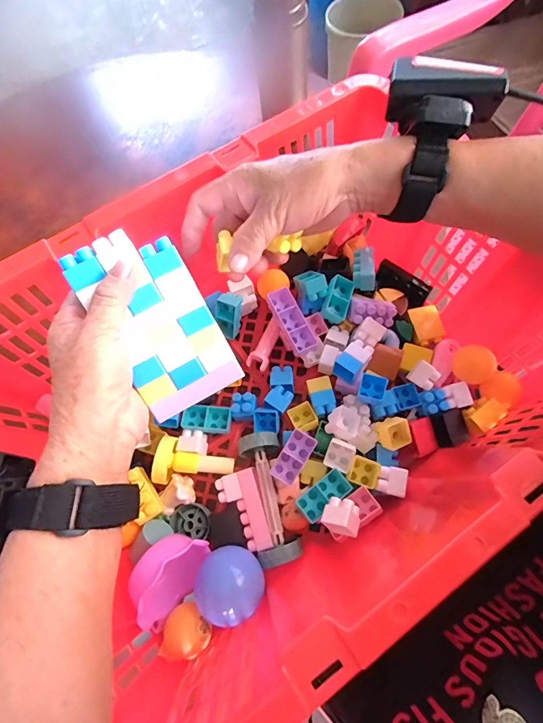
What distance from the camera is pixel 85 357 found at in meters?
0.221

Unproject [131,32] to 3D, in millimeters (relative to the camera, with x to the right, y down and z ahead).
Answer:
(-536, -1256, 1458)

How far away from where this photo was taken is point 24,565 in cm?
18.2

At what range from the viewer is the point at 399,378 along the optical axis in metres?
0.404

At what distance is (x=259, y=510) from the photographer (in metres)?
0.344

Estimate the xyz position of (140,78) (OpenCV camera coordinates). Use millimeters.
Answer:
(-213, -463, 624)

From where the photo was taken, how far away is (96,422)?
216mm

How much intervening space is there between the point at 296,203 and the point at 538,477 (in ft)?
0.747

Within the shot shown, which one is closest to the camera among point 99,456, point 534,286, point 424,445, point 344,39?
point 99,456

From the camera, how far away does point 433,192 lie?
255mm

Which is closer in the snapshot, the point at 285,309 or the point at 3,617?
the point at 3,617

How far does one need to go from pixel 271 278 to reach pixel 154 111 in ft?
1.221

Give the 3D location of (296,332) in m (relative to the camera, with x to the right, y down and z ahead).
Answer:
(0.026, -0.031, 0.396)

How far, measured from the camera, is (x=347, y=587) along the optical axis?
29.7cm

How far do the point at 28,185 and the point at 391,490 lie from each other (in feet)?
2.071

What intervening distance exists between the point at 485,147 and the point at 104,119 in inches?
23.09

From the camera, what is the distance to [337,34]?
1.039 metres

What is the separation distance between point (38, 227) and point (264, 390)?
39.6 cm

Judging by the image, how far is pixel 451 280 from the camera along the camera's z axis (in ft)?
1.258

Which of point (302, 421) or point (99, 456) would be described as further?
point (302, 421)

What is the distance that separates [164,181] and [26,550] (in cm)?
27.0

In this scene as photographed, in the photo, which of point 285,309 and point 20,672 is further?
point 285,309

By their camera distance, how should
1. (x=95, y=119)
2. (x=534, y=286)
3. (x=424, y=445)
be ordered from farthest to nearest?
(x=95, y=119) → (x=424, y=445) → (x=534, y=286)
